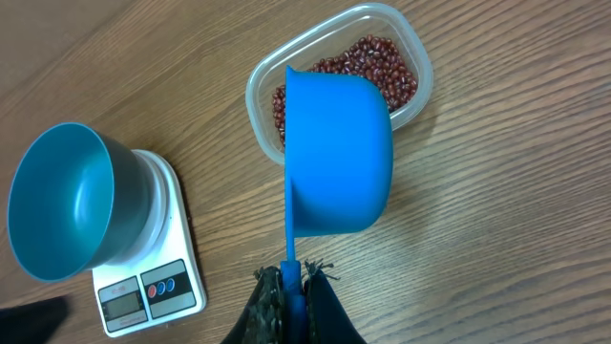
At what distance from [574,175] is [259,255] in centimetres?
30.5

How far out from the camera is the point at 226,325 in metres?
0.35

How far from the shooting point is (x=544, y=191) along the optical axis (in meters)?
0.26

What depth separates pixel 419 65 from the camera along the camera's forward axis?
0.812 ft

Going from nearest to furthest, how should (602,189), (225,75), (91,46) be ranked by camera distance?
(602,189) < (225,75) < (91,46)

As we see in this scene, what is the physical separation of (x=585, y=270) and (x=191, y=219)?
39.1 cm

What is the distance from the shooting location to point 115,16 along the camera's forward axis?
499 mm

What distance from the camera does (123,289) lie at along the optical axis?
0.38m

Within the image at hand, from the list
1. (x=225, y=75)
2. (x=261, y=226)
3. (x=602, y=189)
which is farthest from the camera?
(x=225, y=75)

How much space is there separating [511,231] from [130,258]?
1.309 feet

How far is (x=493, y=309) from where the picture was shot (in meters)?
0.26

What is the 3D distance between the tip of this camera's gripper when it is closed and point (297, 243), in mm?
242

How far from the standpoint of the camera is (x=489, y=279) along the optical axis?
0.876ft

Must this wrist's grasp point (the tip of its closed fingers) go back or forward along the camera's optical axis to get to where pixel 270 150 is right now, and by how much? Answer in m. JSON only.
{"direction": "forward", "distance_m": 0.185}

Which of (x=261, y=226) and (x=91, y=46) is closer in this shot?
(x=261, y=226)

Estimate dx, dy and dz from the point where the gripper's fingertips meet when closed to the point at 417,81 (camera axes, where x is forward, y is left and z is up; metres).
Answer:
(0.166, -0.097, 0.110)

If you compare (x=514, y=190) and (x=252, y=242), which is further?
(x=252, y=242)

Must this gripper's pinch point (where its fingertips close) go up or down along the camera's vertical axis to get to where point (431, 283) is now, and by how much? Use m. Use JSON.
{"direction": "down", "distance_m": 0.068}

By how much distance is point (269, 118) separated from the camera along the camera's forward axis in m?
0.31

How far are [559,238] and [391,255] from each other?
0.14m

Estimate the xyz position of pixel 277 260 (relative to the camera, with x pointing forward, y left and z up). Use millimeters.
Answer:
(338, 28, -98)

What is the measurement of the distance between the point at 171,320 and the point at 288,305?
370 millimetres

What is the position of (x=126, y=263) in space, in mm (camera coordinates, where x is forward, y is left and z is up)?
(373, 214, -112)

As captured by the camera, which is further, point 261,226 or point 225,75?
point 225,75

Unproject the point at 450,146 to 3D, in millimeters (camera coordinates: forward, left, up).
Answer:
(295, -141, 23)

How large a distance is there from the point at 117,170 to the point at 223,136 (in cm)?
12.6

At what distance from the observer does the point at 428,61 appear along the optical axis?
243mm
